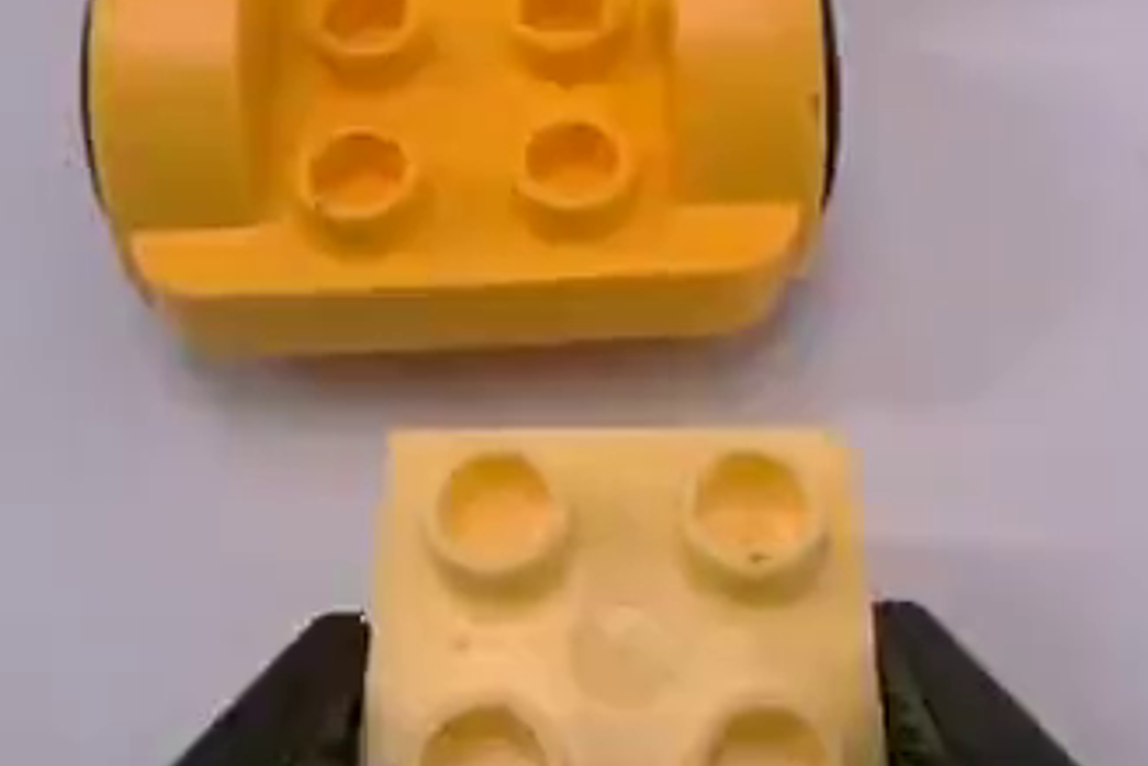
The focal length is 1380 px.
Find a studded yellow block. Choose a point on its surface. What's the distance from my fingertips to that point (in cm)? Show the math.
Where the fingertips would meet: at (627, 687), depth ≈ 9.5 cm
Studded yellow block: at (498, 99), depth ≈ 11.2 cm
Forward = object depth - fingertip depth = 11.2 - 9.5 = 1.7 cm
Right of the fingertips ≈ -1.0 cm
Down from the fingertips ≈ -4.2 cm
Total distance = √(forward² + right² + down²) = √(1.7² + (-1.0)² + (-4.2)²) = 4.6 cm
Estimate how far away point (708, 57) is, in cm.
10.6
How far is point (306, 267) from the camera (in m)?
0.104
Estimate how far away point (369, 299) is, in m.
0.104
